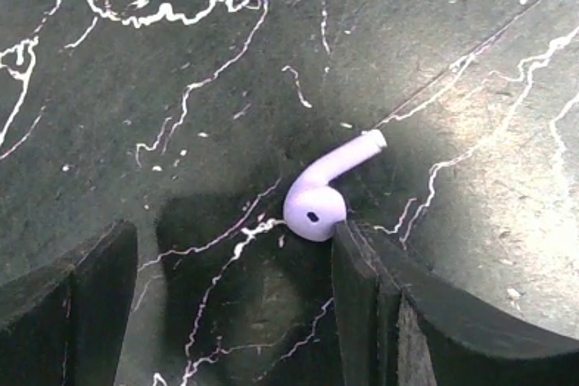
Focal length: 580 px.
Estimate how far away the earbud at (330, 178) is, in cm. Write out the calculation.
Real size ≈ 2.8 cm
Edges: (300, 234), (352, 140)
Size in the image = √((352 - 300)² + (234 - 140)²) = 107 px
Distance = focal length · real size / size in the image = 580 · 2.8 / 107 = 15.2 cm
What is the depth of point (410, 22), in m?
0.15
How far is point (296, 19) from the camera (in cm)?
15.7
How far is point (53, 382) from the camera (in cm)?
8.5
